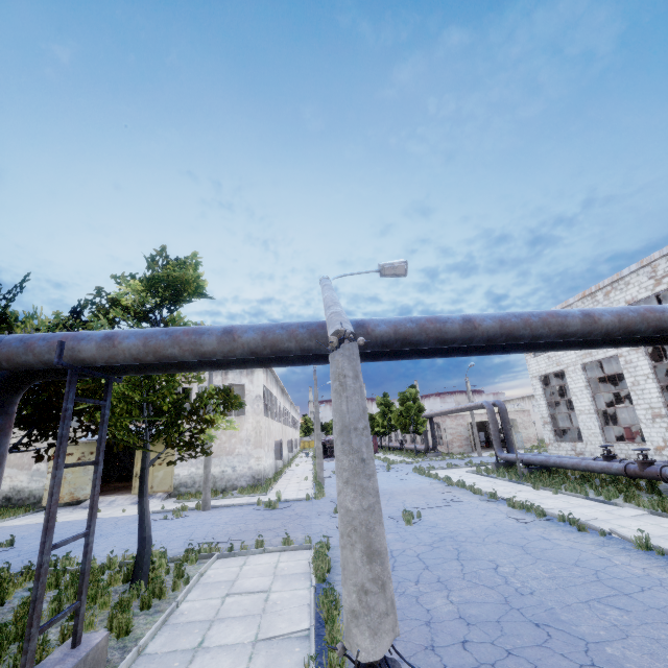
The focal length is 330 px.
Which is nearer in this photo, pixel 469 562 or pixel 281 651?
pixel 281 651

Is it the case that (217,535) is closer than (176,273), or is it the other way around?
(176,273)

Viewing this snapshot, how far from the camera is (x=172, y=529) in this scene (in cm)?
1469

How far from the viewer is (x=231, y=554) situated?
10.6m

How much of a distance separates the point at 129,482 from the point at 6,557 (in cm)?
2352

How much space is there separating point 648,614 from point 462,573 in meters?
3.42

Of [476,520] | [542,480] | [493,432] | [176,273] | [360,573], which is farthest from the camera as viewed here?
[493,432]

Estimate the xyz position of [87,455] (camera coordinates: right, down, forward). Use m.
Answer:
(-17.82, 8.78, 24.11)

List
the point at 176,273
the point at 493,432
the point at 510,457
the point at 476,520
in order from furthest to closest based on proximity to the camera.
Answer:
the point at 493,432
the point at 510,457
the point at 476,520
the point at 176,273

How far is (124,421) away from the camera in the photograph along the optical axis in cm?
873

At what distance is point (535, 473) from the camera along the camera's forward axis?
21.4 metres

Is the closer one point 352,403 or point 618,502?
point 352,403

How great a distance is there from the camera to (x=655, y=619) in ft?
19.1

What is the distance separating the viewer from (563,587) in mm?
7168

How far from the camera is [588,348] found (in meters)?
7.02

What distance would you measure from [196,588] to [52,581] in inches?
162

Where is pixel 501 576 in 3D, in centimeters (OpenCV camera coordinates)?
(395, 572, 787)

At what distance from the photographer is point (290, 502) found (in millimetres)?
18375

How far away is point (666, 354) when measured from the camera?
29188 mm

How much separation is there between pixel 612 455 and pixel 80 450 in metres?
33.0

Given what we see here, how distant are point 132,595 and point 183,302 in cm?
749

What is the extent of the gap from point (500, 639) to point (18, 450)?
44.4 ft

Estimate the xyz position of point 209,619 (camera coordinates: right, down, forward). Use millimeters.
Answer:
(-2578, 5899, 6902)
